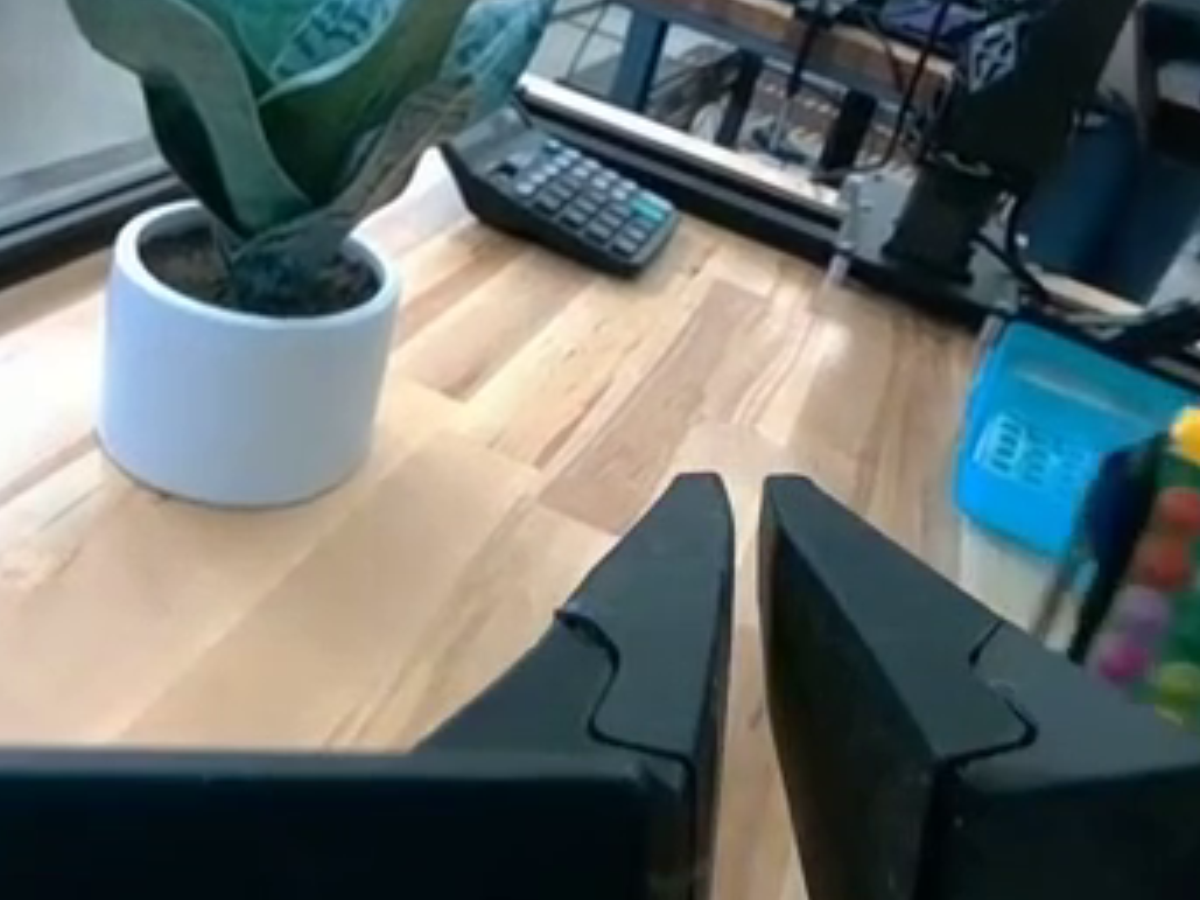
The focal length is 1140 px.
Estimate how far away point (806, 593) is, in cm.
8.4
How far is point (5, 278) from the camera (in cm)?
47.0
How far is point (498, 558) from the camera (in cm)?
41.3
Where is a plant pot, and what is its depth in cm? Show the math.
Location: (243, 393)
Opposite edges: (105, 335), (380, 388)
Size in pixels = √((380 − 105)² + (388 − 335)²) = 280 px
Real size ≈ 9.3 cm
Distance from the camera = focal length × real size ÷ size in pixels = 1140 × 9.3 ÷ 280 = 37.9 cm
